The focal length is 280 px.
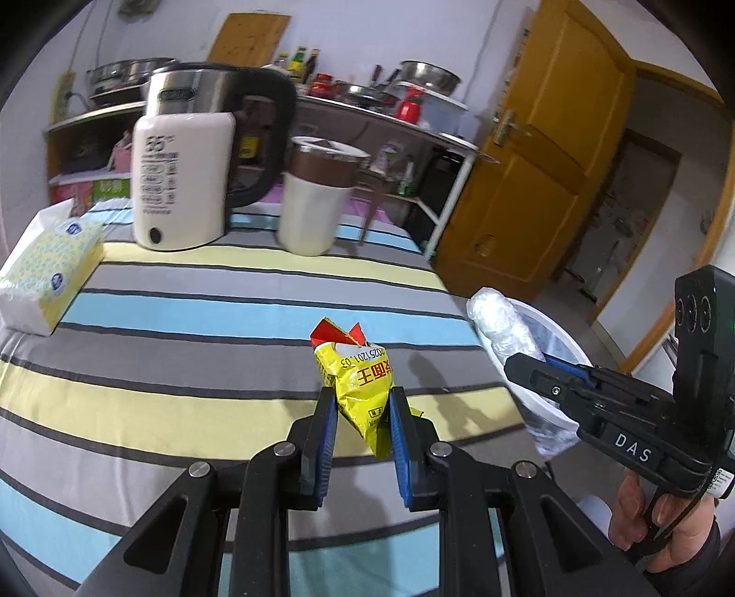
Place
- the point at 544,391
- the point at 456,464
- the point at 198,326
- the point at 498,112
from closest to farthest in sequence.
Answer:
the point at 456,464, the point at 544,391, the point at 198,326, the point at 498,112

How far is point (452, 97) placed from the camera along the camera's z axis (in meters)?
1.024

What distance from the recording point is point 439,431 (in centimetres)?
20.6

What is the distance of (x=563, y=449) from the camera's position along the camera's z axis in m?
0.262

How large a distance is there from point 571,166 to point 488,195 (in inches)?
21.41

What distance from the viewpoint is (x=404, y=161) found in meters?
1.110

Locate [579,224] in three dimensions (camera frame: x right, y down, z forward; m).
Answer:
(1.250, -0.563, 1.221)

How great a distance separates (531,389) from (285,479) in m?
0.138

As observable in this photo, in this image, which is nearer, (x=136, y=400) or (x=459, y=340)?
(x=136, y=400)

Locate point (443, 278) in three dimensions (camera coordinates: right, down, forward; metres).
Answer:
(0.402, -0.216, 1.377)

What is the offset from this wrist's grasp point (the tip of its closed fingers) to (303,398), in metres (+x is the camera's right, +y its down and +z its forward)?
(-0.043, 0.021, 0.064)

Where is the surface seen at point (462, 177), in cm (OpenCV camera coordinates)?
(36.5, -53.4, 90.9)

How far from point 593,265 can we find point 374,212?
3659mm

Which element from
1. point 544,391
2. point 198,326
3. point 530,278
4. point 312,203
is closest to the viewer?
point 544,391

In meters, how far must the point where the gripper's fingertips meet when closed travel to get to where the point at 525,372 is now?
0.096

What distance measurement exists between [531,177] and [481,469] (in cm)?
141.7

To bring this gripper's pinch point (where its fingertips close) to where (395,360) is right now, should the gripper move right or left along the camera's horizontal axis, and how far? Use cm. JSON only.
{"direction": "right", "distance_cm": 2.8}

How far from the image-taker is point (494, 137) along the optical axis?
90.8 cm

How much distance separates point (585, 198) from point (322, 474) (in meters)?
1.773

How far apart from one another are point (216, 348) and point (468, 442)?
0.215 metres

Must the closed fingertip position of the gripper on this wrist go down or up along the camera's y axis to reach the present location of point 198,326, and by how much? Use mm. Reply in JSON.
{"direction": "up", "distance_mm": 30}

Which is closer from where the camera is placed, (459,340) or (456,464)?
(456,464)

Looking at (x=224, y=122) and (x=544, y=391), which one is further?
(x=224, y=122)

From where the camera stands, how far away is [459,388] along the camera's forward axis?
24.8 centimetres

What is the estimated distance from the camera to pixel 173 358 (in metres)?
0.179

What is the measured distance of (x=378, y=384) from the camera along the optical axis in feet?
0.377

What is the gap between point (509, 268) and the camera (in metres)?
1.394
